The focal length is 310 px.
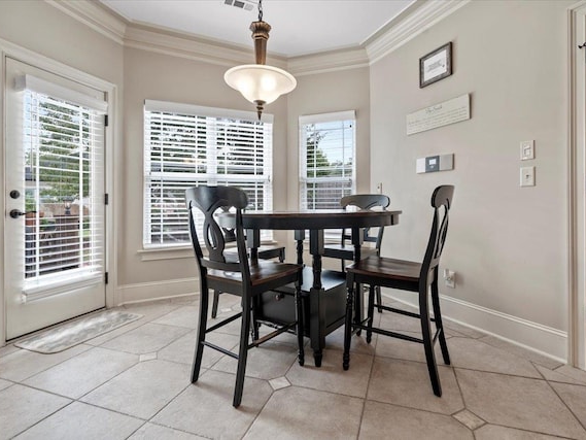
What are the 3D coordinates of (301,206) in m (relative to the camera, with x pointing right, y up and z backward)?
(0.10, 0.16, -3.73)

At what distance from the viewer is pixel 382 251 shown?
329 cm

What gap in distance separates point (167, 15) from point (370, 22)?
1898 millimetres

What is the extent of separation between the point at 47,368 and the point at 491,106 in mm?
3366

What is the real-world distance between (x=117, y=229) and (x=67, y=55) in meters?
1.51

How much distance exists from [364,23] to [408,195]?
171cm

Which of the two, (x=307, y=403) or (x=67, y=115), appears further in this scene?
(x=67, y=115)

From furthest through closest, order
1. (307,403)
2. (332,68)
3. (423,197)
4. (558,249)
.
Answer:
(332,68) > (423,197) > (558,249) > (307,403)

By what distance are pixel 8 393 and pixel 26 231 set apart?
119 cm

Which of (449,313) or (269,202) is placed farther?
(269,202)

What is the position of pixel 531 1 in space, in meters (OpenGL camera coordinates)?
(1.56, 1.42, -1.97)

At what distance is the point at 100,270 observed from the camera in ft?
9.52

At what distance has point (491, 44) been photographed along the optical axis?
2.21m

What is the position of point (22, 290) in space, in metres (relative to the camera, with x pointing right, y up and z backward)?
(-1.97, -0.51, -2.31)

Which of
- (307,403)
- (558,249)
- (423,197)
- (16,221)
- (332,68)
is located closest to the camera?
(307,403)

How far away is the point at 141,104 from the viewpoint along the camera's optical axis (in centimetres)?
313

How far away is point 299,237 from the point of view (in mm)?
2216

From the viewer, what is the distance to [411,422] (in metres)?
1.34

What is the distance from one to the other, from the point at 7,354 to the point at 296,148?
9.98 ft

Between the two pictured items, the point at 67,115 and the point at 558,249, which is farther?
the point at 67,115

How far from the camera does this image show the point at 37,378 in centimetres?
175

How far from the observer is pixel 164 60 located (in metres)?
3.21

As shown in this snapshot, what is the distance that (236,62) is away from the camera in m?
3.49
